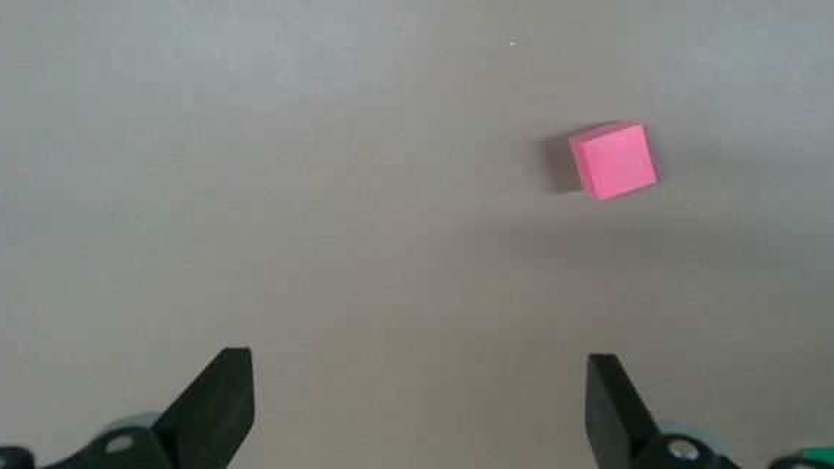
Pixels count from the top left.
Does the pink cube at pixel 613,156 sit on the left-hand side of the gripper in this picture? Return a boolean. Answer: False
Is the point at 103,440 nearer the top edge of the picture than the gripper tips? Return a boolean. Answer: False
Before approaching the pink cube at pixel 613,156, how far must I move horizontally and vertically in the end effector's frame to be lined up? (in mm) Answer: 160 millimeters to the right, 43 millimeters up
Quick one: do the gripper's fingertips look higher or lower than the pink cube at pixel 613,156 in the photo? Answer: Lower
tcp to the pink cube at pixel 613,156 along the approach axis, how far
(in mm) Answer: 384 millimeters
